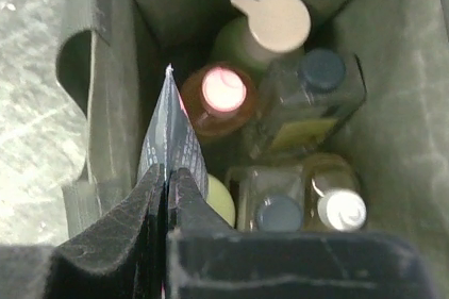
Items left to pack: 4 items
Q1. How much distance lies between the black cap at pixel x=320, y=72 and the cream cap at pixel x=270, y=21, point to point? [cm]
A1. 5.5

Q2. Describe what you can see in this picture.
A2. A dark gripper is over a grey-green fabric bin that holds several capped bottles, with a thin, pointed, greyish item at the gripper's fingers.

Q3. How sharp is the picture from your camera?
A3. Slightly blurry and grainy

Q4. Depth reading at the pink cap at pixel x=220, y=92? [cm]
A4. 29.5

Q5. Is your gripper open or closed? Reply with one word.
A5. Closed

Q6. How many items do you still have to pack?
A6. I still have 4 items to pack.

Q7. Do you know how wide the black cap at pixel x=320, y=72 is? [cm]
A7. 3.4

Q8. From the camera, how far is the translucent grey container at pixel x=170, y=132? [cm]
A8. 14.5

